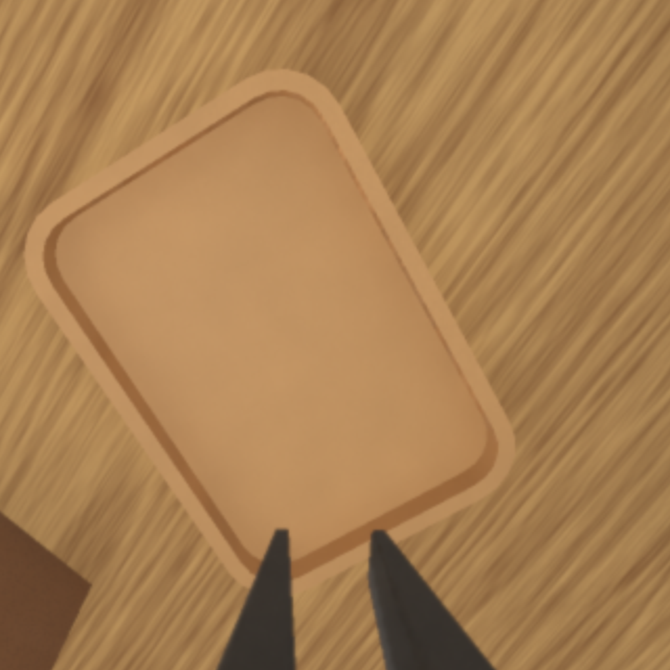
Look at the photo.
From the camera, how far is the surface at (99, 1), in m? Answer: 0.218 m
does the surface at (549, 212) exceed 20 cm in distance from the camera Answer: Yes
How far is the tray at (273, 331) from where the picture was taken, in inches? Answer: 9.7 in
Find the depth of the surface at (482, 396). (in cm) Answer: 24.7 cm
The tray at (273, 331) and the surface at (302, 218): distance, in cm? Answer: 4.6 cm
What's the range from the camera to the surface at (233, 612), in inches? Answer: 10.9 in
